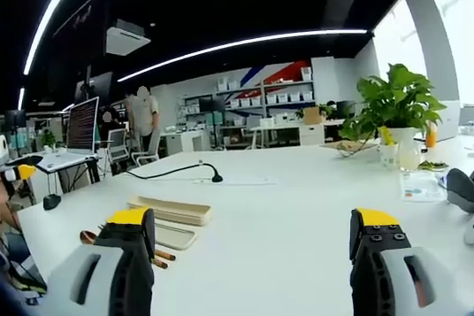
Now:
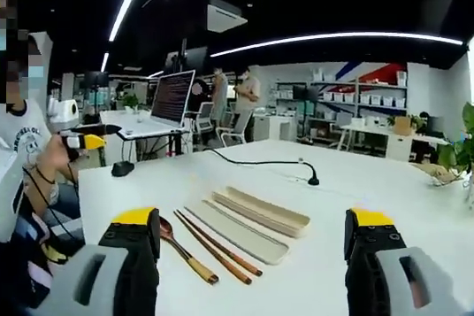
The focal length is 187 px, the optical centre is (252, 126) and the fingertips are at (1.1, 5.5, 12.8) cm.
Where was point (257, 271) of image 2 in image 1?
[170, 256]
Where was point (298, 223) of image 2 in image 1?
[201, 212]
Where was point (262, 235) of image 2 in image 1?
[171, 228]
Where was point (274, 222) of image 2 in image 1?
[181, 216]
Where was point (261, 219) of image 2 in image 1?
[170, 216]
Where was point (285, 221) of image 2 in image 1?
[189, 213]
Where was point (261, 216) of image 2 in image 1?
[170, 214]
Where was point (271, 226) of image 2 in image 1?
[178, 220]
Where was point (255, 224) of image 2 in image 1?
[165, 222]
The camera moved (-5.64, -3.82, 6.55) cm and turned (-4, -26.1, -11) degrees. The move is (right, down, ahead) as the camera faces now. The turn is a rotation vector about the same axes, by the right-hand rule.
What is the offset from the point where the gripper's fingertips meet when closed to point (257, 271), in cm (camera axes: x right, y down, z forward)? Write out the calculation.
In image 1: (170, 256)
Lens distortion: too large to triangulate
Estimated depth ~ 20.8 cm
Right of the camera ~ 0.6 cm
Down from the camera ~ 20.6 cm
From the fingertips = (right, down, depth) - fingertips = (0.6, 20.6, 20.8) - (1.1, 5.5, 12.8) = (-0.5, 15.1, 8.0) cm
Would closing now pinch that exact spot? no
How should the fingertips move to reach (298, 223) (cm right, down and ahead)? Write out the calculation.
In image 1: (201, 212)
Lens distortion: too large to triangulate
Estimated depth ~ 33.2 cm
Right of the camera ~ 9.2 cm
Down from the camera ~ 19.4 cm
From the fingertips = (right, down, depth) - fingertips = (9.2, 19.4, 33.2) - (1.1, 5.5, 12.8) = (8.1, 13.9, 20.4) cm
Would closing now pinch that exact spot? no
